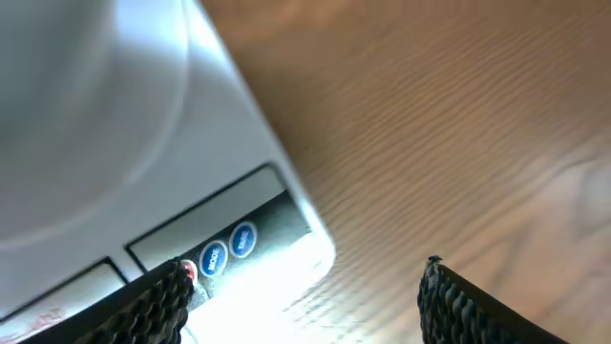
please estimate depth for point column 129, row 230
Roughly is fine.
Roughly 5 inches.

In this picture, how far from the camera is point column 361, row 204? Roughly is fine.
Roughly 7 inches.

Between point column 84, row 276 and point column 419, row 167, which is nearer the lens?
Point column 84, row 276.

closest to cam between point column 39, row 246 and point column 351, row 267?
Point column 39, row 246.

